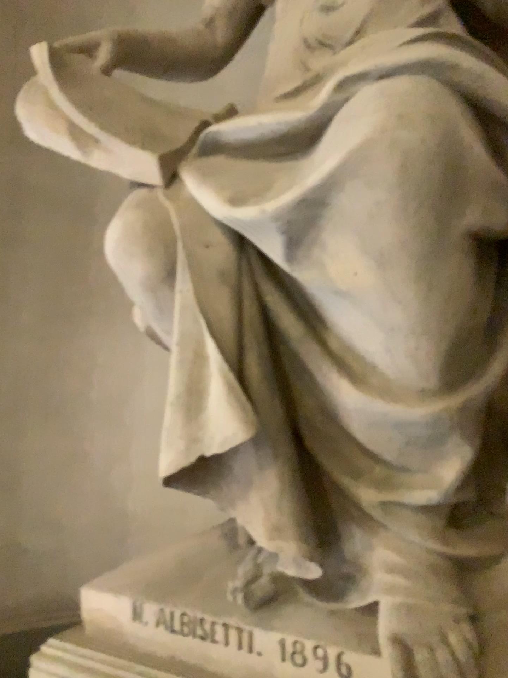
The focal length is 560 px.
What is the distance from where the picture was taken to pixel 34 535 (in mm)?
2350

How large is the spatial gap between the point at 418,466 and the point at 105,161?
1.04 m

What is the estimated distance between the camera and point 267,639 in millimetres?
1290

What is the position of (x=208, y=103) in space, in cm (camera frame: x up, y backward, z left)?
(101, -239, 19)

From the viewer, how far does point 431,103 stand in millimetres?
1013

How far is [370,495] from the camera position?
125 cm

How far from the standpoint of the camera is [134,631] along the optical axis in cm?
149

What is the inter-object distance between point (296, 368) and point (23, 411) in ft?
5.13

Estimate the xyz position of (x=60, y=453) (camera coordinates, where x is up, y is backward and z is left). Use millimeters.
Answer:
(-497, -2417, 839)

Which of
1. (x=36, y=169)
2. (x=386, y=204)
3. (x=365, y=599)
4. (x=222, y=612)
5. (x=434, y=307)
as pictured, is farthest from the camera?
(x=36, y=169)

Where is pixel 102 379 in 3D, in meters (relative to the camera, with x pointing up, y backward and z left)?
(-0.18, -2.49, 0.68)

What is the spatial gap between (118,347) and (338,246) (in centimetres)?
170

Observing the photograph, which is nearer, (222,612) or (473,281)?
(473,281)

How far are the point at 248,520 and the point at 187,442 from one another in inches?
9.0

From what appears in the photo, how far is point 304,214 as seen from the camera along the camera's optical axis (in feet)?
3.37

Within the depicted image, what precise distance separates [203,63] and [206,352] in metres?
1.28

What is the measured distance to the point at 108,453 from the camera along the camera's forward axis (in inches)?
97.2

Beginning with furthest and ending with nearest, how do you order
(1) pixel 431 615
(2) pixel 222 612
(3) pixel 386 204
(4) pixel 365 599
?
(2) pixel 222 612
(4) pixel 365 599
(1) pixel 431 615
(3) pixel 386 204

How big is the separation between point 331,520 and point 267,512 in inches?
11.1

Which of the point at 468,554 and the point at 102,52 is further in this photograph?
the point at 102,52

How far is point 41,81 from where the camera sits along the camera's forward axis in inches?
55.8

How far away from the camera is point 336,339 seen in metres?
1.19

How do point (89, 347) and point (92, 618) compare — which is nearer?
point (92, 618)
